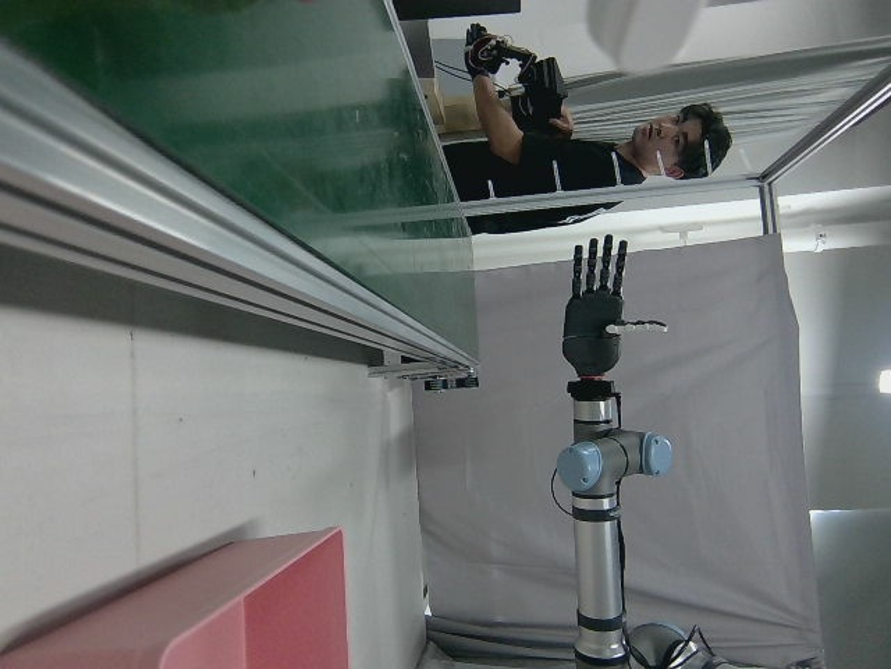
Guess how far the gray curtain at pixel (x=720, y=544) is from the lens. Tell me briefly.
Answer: Around 1532 mm.
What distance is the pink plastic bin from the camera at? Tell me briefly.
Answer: Looks like 622 mm.
